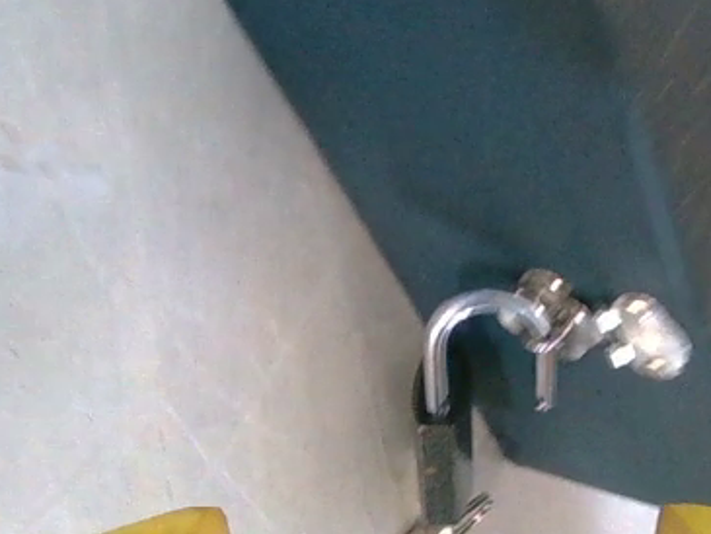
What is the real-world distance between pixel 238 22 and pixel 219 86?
13 mm

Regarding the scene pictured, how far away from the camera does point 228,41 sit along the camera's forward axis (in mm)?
142

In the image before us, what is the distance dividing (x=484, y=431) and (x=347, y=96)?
0.113m

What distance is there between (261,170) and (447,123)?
41mm

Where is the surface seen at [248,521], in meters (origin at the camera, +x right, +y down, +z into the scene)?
(-0.021, 0.051, 0.156)

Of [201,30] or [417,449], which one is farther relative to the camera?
[417,449]

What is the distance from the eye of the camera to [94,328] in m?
0.130

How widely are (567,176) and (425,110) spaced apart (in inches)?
1.04

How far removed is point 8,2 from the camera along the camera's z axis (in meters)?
0.116

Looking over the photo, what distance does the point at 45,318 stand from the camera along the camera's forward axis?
0.124 metres

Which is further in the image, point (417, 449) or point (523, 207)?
point (417, 449)

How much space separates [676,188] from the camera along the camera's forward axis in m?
0.110

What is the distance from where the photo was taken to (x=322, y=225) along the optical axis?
0.162 m

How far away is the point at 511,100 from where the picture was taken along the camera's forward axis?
4.46 inches

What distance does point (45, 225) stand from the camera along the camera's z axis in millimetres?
123

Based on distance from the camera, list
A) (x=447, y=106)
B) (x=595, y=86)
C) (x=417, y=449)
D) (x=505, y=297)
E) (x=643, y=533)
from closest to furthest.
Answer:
(x=595, y=86)
(x=447, y=106)
(x=505, y=297)
(x=417, y=449)
(x=643, y=533)

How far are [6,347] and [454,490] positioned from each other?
4.02 inches

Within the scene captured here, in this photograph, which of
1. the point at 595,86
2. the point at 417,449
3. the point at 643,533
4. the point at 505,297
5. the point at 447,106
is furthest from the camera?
the point at 643,533

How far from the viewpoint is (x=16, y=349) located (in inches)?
4.78

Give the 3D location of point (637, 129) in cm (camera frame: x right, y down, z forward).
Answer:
(4.0, -1.9, 10.4)

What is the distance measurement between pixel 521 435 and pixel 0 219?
13.8 cm

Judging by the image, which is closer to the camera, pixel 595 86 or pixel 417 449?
pixel 595 86

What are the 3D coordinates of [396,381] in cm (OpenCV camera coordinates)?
(1.0, 2.7, 18.3)
